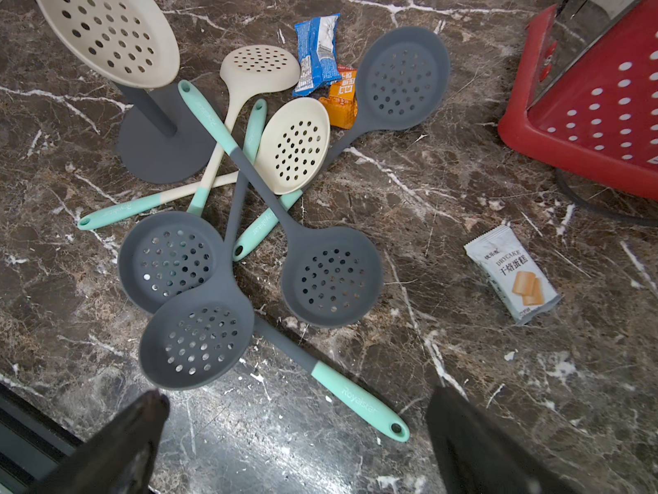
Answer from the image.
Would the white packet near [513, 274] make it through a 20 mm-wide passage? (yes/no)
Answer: no
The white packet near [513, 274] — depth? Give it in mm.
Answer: Measured from the camera, the white packet near [513, 274] is 272 mm away.
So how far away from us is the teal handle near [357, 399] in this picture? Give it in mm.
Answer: In this image, the depth of the teal handle near [357, 399] is roughly 258 mm.
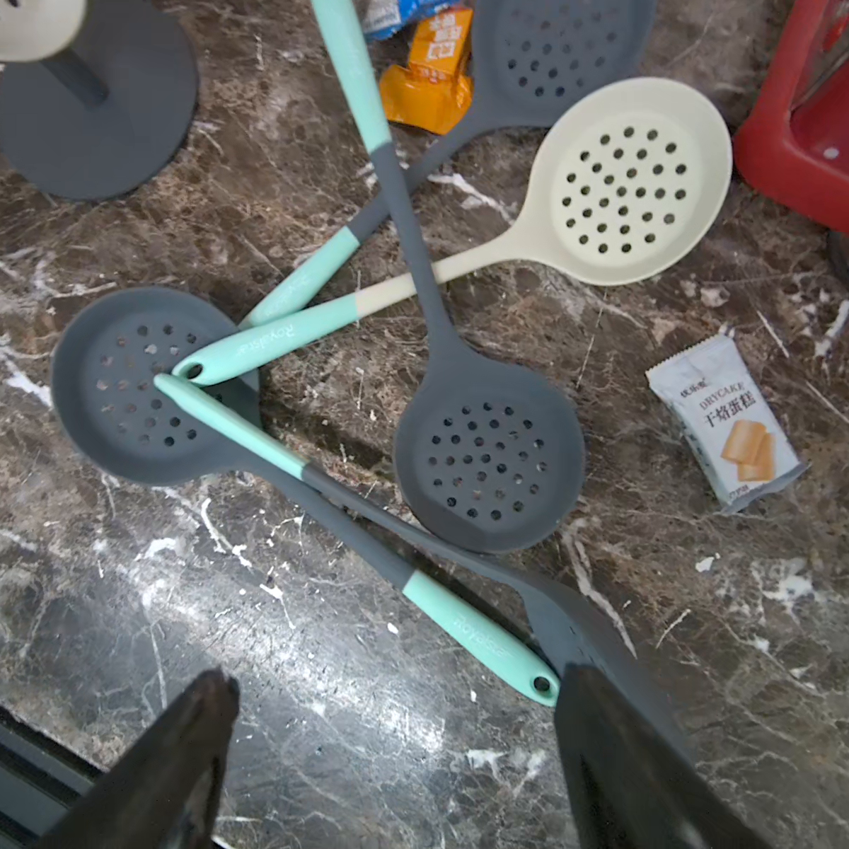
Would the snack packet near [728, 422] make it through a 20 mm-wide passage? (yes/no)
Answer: no
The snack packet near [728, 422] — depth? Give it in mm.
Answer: Measured from the camera, the snack packet near [728, 422] is 263 mm away.
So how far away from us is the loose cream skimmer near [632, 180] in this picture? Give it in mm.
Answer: In this image, the depth of the loose cream skimmer near [632, 180] is roughly 276 mm.
